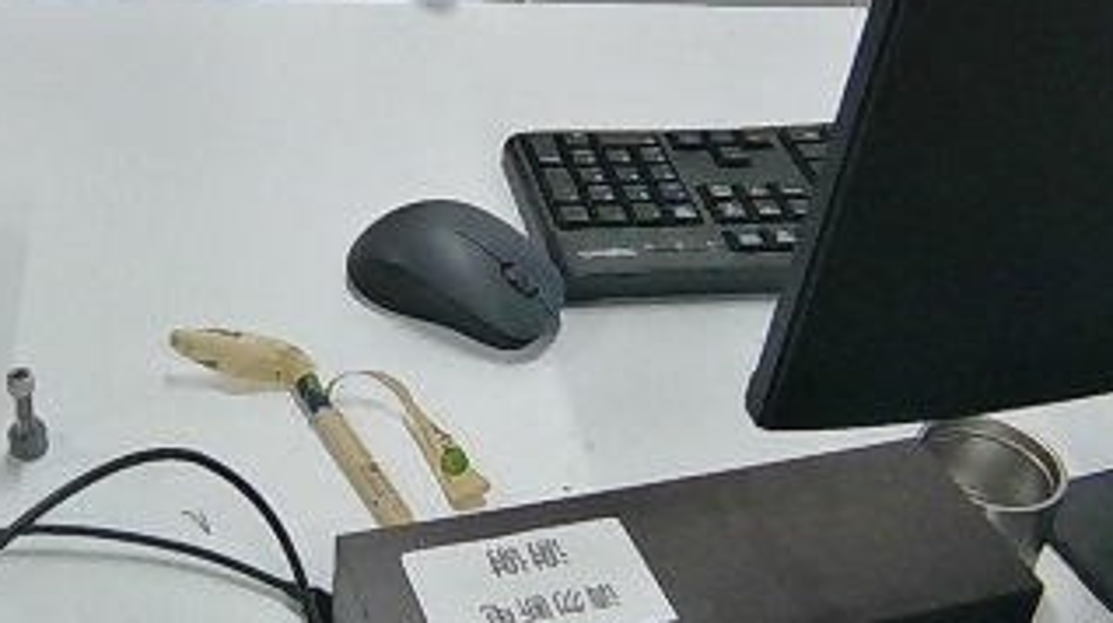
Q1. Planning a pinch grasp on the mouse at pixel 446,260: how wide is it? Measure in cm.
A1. 5.9 cm

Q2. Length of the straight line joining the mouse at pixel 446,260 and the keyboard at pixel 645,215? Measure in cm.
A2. 12.2 cm

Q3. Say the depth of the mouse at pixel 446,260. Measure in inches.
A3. 29.7 in

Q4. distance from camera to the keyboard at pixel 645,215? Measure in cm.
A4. 81.5 cm

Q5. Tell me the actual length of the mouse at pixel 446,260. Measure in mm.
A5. 102 mm

